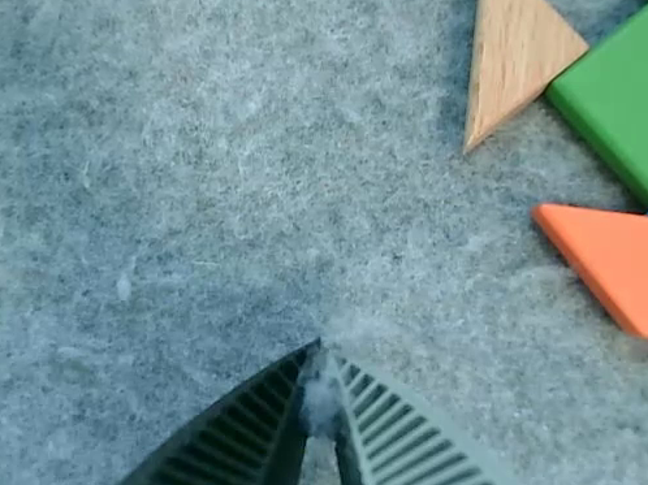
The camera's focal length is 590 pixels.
### Find the distance between the wooden triangle at (512, 42) and the camera. Tell me briefly.
12.8 cm or so.

### distance from camera to the point at (119, 151)? Tell me briefly.
Estimated at 14.7 cm.

### what is distance of the point at (175, 73) to the camera
Tell me briefly.
Depth: 14.7 cm.

### what depth is the point at (37, 304) at
Answer in a sentence.
It's 14.4 cm away.

### Tell me the distance from the camera to the point at (357, 68). Tell me briefly.
Looks like 14.1 cm.

### Does the point at (46, 353) sit beyond the 6 cm mark from the camera? (Y/N)
Y

### depth of the point at (116, 264)
Answer in a sentence.
I'd say 14.3 cm.

